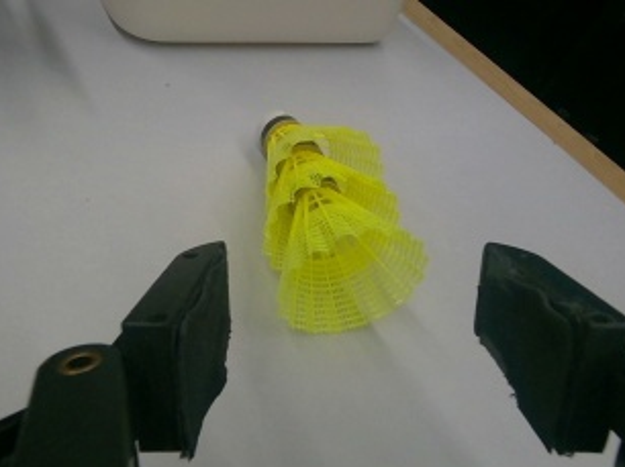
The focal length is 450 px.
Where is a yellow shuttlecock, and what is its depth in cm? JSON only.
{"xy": [348, 260], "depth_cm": 20.9}
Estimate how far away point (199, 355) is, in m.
0.076
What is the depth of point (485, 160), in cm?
33.4
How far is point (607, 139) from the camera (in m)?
1.519
